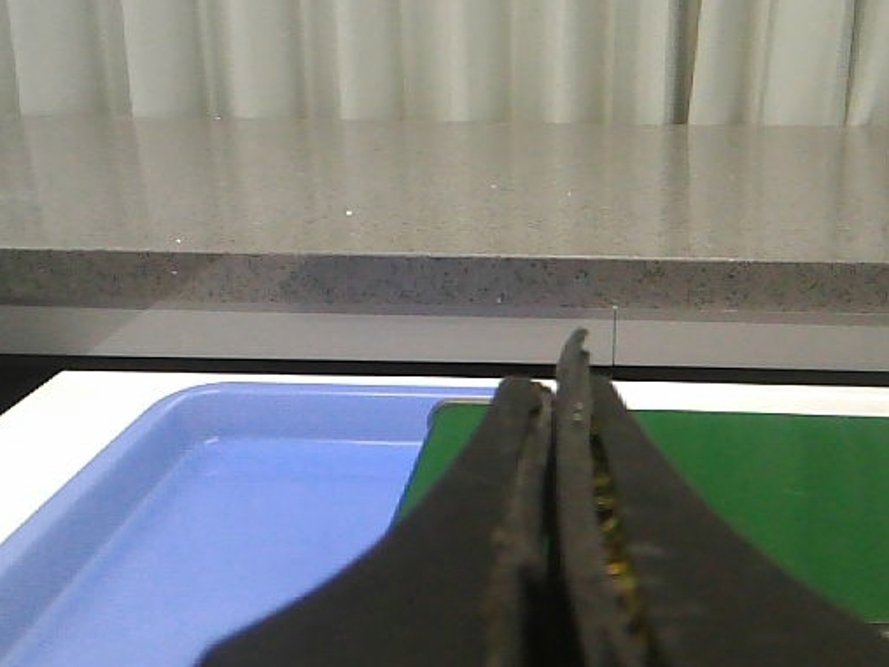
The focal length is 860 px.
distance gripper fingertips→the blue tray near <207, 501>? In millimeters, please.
Roughly 404 mm.
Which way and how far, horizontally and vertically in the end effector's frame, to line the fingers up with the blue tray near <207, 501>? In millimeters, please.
Left 181 mm, then down 219 mm.
